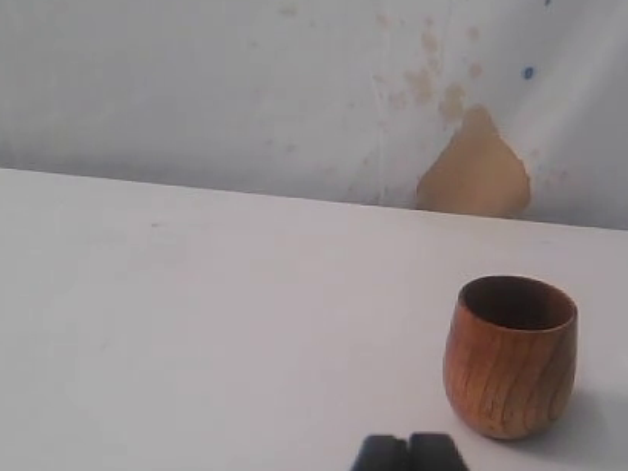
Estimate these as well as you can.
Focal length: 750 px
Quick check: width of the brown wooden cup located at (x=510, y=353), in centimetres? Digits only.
7.0
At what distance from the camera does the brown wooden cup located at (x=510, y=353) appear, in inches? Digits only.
15.3
